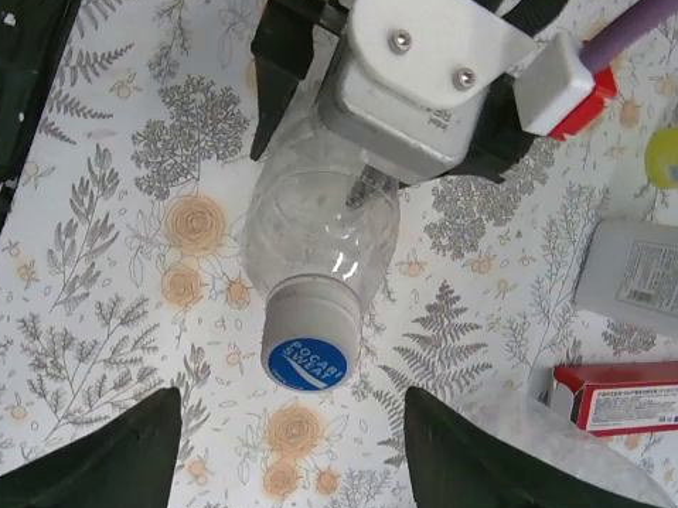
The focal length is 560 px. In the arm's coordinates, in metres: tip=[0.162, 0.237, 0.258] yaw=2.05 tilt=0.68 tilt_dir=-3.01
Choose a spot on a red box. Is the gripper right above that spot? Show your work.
Red box: pixel (612, 399)
Where the gripper would land: (200, 274)
Error right in the picture ~ 0.324 m
Error up in the picture ~ -0.109 m
Picture right, in the arm's axes = (cos(yaw), sin(yaw)) = (cos(2.05), sin(2.05)) = (-0.461, 0.887)
Picture up, in the arm's axes = (-sin(yaw), cos(yaw)) = (-0.887, -0.461)
Move = error right * picture right + error up * picture up = 0.324 * (-0.461, 0.887) + (-0.109) * (-0.887, -0.461) = (-0.053, 0.338) m
New position = tip + move = (0.162, 0.237) + (-0.053, 0.338) = (0.109, 0.575) m
Length of the move = sqrt((-0.053)**2 + 0.338**2) = 0.342 m
Lined up (within 0.02 m)? 0.342 >= 0.02, so no
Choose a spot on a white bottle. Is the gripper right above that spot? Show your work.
White bottle: pixel (668, 280)
Where the gripper would land: (200, 274)
Error right in the picture ~ 0.311 m
Error up in the picture ~ -0.004 m
Picture right, in the arm's axes = (cos(yaw), sin(yaw)) = (cos(2.05), sin(2.05)) = (-0.461, 0.887)
Picture up, in the arm's axes = (-sin(yaw), cos(yaw)) = (-0.887, -0.461)
Move = error right * picture right + error up * picture up = 0.311 * (-0.461, 0.887) + (-0.004) * (-0.887, -0.461) = (-0.140, 0.278) m
New position = tip + move = (0.162, 0.237) + (-0.140, 0.278) = (0.022, 0.515) m
Length of the move = sqrt((-0.140)**2 + 0.278**2) = 0.311 m
Lined up (within 0.02 m)? 0.311 >= 0.02, so no
